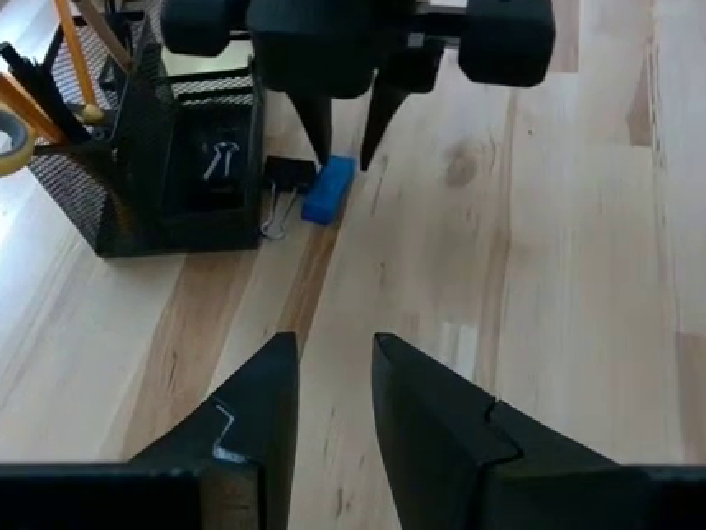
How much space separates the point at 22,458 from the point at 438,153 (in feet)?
0.999

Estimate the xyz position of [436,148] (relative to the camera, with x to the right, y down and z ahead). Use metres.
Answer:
(0.054, -0.077, 0.362)

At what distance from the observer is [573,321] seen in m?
0.294

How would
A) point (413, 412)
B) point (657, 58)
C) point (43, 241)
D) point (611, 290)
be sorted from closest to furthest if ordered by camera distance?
1. point (413, 412)
2. point (611, 290)
3. point (43, 241)
4. point (657, 58)

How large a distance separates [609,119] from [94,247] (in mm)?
344

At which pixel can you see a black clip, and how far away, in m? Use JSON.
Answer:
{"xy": [221, 157], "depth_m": 0.346}

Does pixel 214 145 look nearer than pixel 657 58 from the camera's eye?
Yes

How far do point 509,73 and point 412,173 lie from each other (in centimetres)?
11.0

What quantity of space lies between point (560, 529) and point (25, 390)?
312 millimetres

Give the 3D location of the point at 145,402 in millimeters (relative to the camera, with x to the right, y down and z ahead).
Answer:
(-112, 74, 276)

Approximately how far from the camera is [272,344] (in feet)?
0.312

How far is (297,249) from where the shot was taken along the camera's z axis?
324 mm

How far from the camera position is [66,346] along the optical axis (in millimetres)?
294

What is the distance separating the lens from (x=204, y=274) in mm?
317

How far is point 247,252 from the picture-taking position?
0.324m

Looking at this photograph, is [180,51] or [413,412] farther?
[180,51]

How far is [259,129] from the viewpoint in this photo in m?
0.349

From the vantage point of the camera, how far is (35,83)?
0.742 feet

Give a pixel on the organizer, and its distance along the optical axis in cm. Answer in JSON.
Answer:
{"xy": [168, 150], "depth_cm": 32.9}
